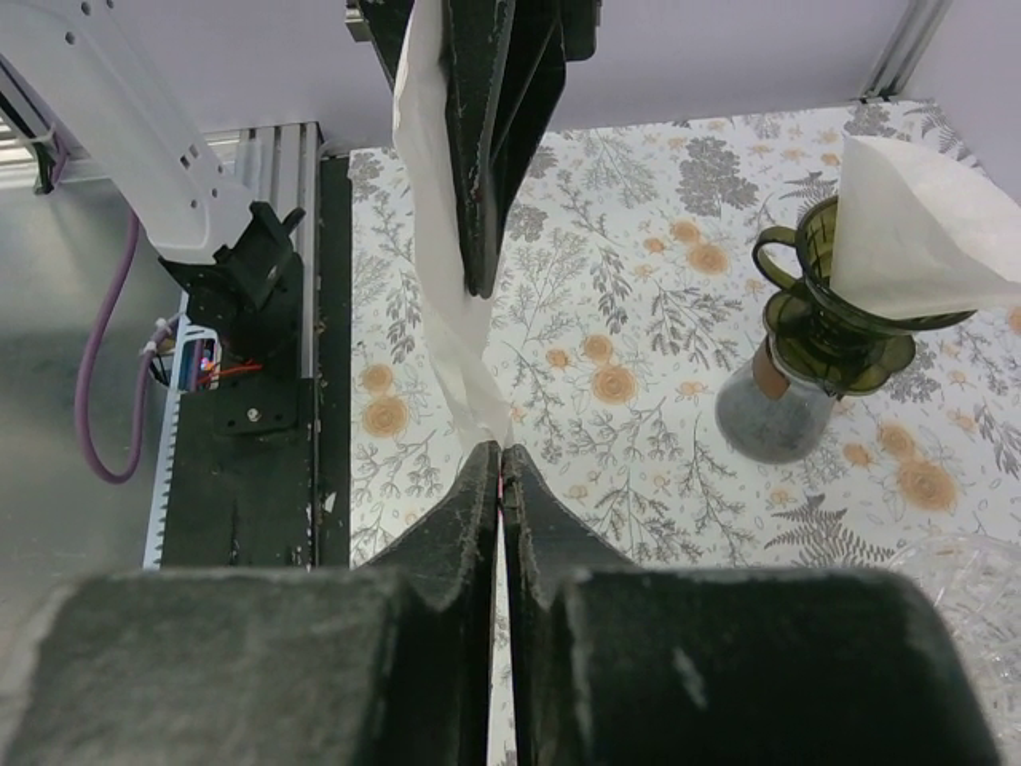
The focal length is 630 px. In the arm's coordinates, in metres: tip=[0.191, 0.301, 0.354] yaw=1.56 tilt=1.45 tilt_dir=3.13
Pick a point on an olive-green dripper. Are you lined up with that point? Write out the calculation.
Olive-green dripper: at (838, 347)
Where the gripper would land, going straight down: (498, 670)
Error right in the picture ≈ 0.223 m
Error up in the picture ≈ 0.170 m
Picture right, in the arm's axes = (cos(yaw), sin(yaw)) = (cos(1.56), sin(1.56)) = (0.011, 1.000)
Picture up, in the arm's axes = (-sin(yaw), cos(yaw)) = (-1.000, 0.011)
Move = error right * picture right + error up * picture up = 0.223 * (0.011, 1.000) + 0.170 * (-1.000, 0.011) = (-0.168, 0.225) m
Goal = tip + move = (0.191, 0.301) + (-0.168, 0.225) = (0.023, 0.526) m
Distance to move = sqrt((-0.168)^2 + 0.225^2) = 0.281 m
Lined up (within 0.02 m)? 0.281 >= 0.02, so no
